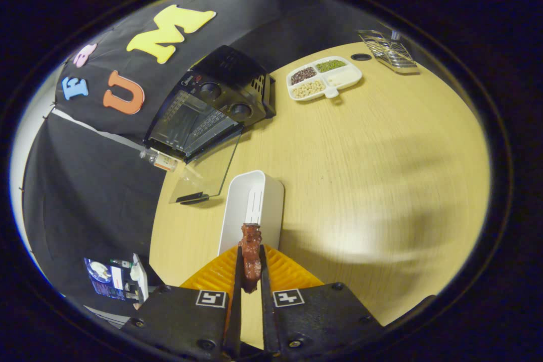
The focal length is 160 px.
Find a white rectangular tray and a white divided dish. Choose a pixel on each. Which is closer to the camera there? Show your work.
White rectangular tray: pixel (268, 196), depth ≈ 19.6 cm
White divided dish: pixel (326, 77), depth ≈ 22.8 cm
Compare the depths: 19.6 < 22.8
Closer to the camera: white rectangular tray
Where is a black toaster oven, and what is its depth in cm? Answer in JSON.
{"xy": [222, 95], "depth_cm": 23.9}
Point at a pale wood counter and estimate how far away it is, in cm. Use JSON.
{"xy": [378, 166], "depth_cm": 14.3}
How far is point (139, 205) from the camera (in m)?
0.947
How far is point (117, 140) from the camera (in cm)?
79.2
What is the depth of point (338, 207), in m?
0.162
